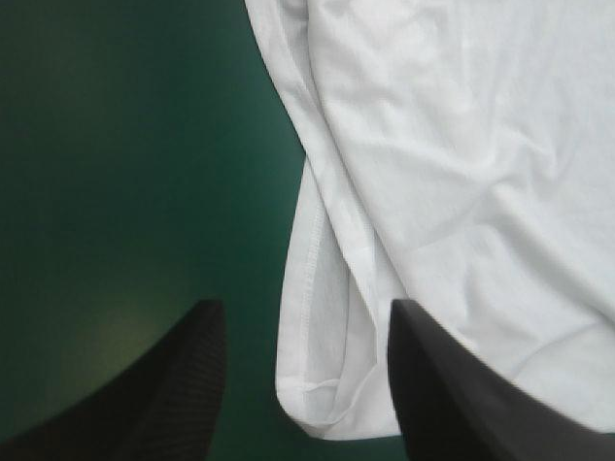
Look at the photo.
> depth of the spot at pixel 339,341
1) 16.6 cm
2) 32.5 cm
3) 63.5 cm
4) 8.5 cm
2
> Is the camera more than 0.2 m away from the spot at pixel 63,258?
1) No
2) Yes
2
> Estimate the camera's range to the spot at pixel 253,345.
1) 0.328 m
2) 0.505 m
1
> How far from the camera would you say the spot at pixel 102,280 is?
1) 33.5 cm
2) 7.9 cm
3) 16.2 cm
1
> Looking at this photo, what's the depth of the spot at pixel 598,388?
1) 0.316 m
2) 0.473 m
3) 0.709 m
1
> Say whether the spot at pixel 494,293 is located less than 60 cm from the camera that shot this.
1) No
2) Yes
2
